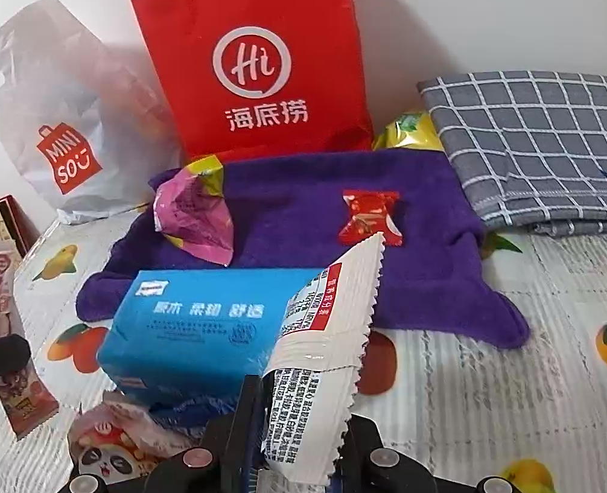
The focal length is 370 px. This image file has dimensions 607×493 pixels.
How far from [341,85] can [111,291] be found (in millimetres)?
306

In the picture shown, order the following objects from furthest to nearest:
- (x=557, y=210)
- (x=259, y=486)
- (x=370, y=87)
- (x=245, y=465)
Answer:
(x=370, y=87) → (x=557, y=210) → (x=259, y=486) → (x=245, y=465)

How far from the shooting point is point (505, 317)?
0.751 ft

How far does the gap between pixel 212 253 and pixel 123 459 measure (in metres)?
0.212

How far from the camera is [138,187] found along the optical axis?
0.455 m

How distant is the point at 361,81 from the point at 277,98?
0.300 ft

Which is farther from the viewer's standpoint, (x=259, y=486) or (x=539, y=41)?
(x=539, y=41)

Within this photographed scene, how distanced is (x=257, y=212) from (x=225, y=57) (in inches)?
6.92

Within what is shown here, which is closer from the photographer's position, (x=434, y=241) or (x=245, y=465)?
(x=245, y=465)

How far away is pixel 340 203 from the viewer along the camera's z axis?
0.388 meters

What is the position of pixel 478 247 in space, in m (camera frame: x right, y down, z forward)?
(0.146, -0.002, 0.287)

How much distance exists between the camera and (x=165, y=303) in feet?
0.774

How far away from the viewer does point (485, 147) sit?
352 mm

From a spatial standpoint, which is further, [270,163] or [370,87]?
[370,87]

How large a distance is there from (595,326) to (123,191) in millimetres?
542

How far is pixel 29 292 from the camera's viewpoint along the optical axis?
383 mm

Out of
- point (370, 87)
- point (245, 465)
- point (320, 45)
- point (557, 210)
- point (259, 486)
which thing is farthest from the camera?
point (370, 87)

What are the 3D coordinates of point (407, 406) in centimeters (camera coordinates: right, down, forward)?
(6.7, 10.0, 21.4)

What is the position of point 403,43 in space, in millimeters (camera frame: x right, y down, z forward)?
(134, -277, 435)

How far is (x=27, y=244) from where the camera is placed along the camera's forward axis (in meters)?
0.731

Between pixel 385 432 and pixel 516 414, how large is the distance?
0.291 ft

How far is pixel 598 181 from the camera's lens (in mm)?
313

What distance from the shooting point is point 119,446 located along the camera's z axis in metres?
0.180
